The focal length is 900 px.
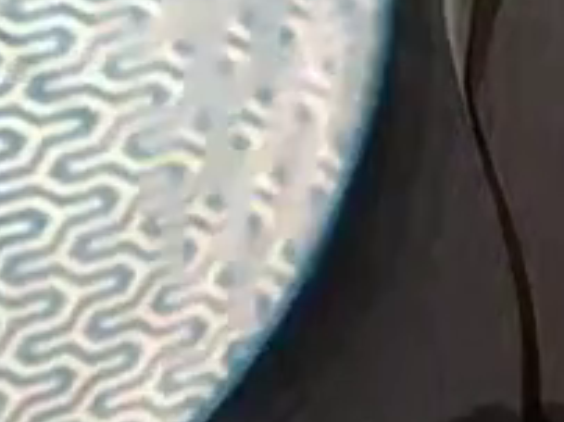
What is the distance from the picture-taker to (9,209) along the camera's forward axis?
0.16 m

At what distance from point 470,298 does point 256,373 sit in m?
0.04

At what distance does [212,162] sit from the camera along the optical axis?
154 millimetres

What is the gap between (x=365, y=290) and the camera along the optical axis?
0.490 feet

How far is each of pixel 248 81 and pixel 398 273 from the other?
0.04 meters

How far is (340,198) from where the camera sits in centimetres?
15.0

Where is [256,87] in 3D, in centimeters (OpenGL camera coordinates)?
(-0.3, 2.0, -15.3)

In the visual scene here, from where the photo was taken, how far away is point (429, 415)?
14.9 cm

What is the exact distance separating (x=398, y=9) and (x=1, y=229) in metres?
0.07

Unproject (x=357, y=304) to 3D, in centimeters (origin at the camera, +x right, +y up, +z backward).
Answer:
(1.3, -1.5, -14.9)

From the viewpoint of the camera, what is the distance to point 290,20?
153mm

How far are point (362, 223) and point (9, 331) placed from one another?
0.06m

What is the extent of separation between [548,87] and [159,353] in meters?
0.08

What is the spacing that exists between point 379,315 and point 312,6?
0.05m

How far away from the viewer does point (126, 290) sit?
0.15 metres

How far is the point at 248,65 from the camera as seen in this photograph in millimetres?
154

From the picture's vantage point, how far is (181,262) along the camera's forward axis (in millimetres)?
153

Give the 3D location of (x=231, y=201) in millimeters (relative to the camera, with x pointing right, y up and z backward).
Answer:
(-7, 1, -153)
